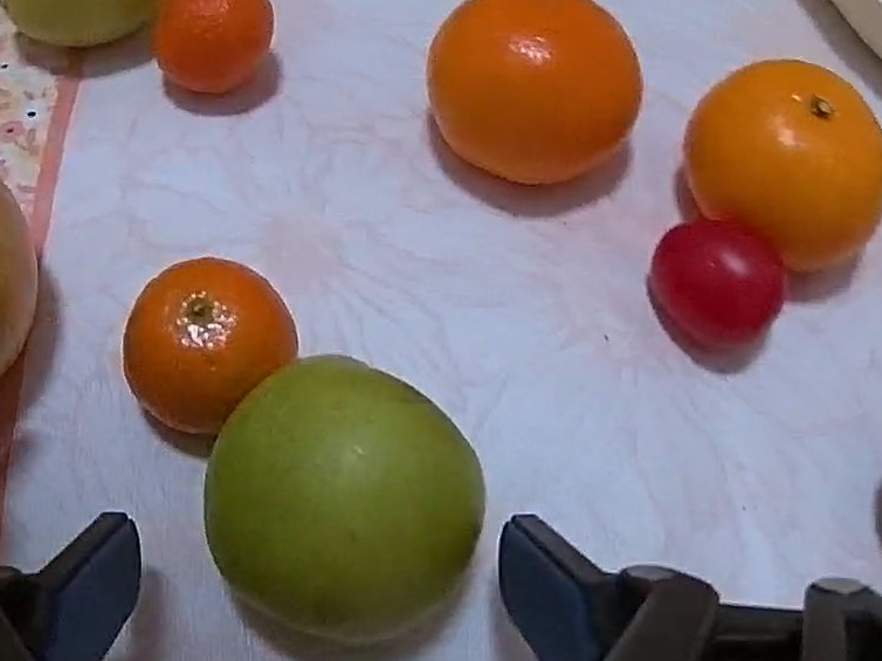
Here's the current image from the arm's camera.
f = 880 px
How much is the width of the smooth round green apple at (344, 494)?
about 4.9 centimeters

